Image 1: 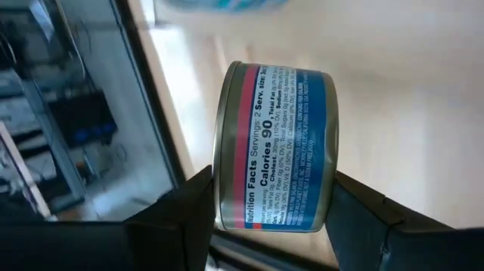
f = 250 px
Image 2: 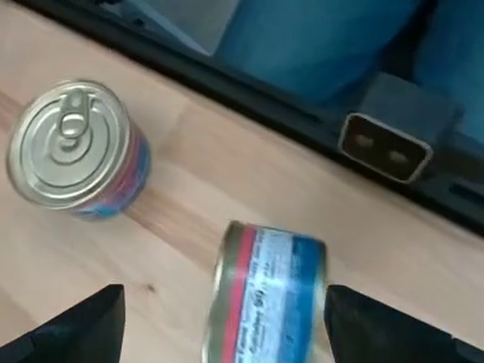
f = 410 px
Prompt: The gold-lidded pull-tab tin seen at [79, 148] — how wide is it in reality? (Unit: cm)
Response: 8.8

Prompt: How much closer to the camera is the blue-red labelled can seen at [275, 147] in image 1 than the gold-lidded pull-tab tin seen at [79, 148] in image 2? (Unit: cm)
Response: 15.2

